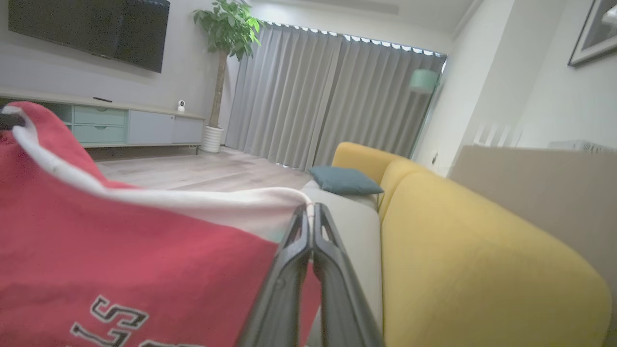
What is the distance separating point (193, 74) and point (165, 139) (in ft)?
3.574

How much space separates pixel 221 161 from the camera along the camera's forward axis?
3108 mm

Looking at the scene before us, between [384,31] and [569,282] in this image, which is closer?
[569,282]

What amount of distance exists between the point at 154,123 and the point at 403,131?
3136 millimetres

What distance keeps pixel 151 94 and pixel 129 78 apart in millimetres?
291

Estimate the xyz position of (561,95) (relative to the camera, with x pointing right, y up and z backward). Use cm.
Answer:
(126.0, 48.5, -111.6)

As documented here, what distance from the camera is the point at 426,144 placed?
2.596 metres

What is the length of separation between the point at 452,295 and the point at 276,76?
4.007 m

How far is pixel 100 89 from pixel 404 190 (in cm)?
273.5

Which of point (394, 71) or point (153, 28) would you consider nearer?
point (153, 28)

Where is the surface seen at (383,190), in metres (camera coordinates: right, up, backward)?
(0.548, 0.015, -1.740)

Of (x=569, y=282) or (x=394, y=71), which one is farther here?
(x=394, y=71)

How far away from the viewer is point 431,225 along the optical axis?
62.8 centimetres

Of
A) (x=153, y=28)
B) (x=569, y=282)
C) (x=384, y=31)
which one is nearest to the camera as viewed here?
(x=569, y=282)

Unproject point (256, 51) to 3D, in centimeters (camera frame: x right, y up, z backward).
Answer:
(-84.1, 227.8, -380.0)

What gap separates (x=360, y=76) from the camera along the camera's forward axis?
3475 millimetres

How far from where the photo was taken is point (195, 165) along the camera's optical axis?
8.636 ft

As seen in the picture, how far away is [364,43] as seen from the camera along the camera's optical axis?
3387mm

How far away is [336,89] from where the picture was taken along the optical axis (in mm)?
3595

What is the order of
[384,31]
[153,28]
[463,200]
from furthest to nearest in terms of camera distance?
[384,31] > [153,28] > [463,200]

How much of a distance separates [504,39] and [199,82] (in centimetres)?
329.4

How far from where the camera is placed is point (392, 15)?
3045mm

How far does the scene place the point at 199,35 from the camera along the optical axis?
2955 mm
